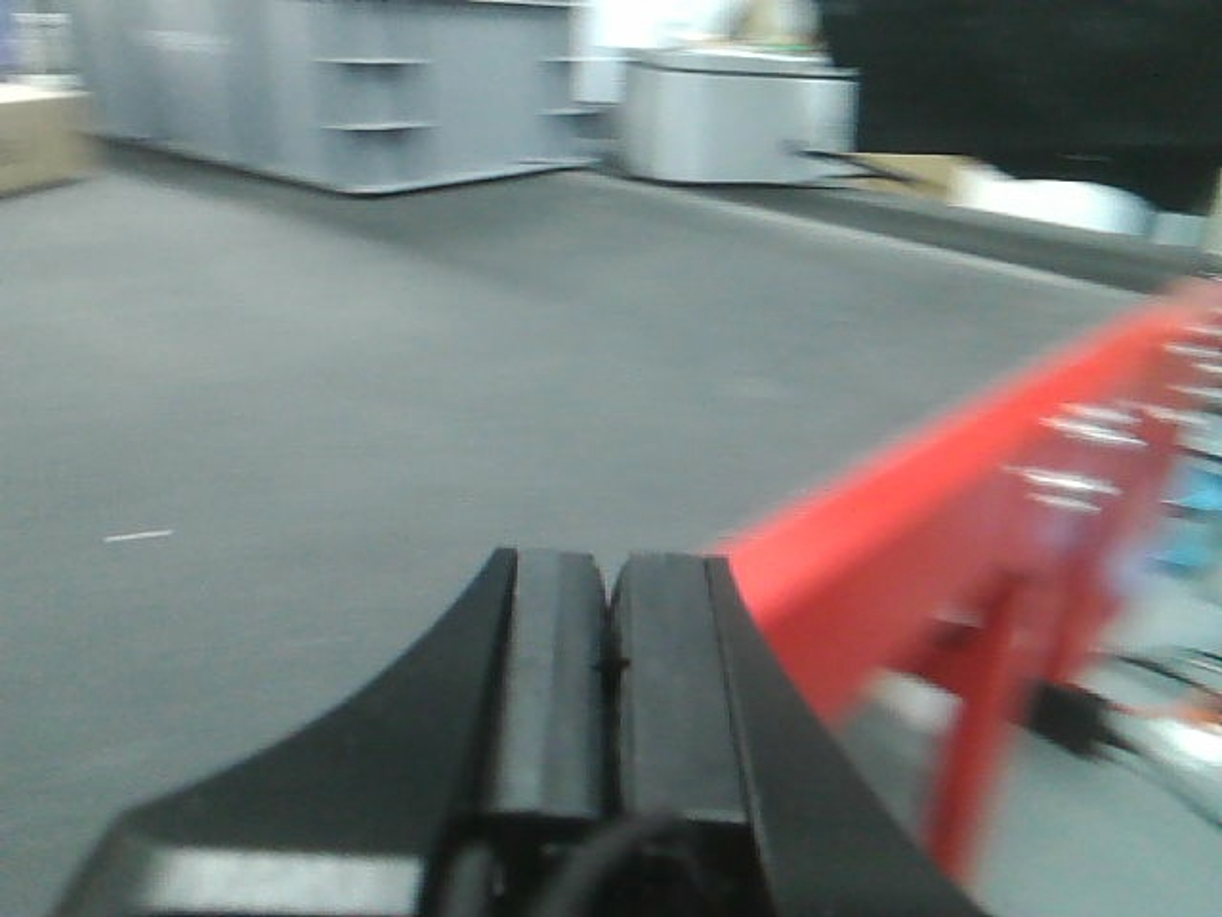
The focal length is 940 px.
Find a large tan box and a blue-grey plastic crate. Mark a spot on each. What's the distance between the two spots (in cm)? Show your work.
Large tan box: pixel (44, 144), depth ≈ 94.7 cm
Blue-grey plastic crate: pixel (358, 96), depth ≈ 94.4 cm
Difference across the image ≈ 31.5 cm
Depth difference = 94.7 − 94.4 = 0.3 cm
Distance = √(difference across the image² + depth difference²) = √(31.5² + 0.3²) = 31.5 cm
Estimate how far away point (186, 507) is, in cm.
39.4
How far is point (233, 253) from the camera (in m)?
0.77
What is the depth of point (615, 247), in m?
0.88
